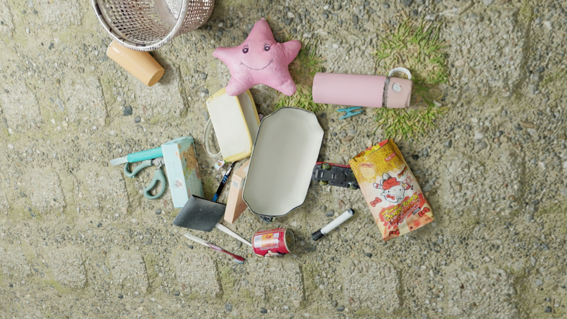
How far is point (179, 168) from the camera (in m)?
1.018
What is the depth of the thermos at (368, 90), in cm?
84.5
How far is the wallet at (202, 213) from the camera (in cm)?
104.4
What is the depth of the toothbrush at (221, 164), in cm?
99.9
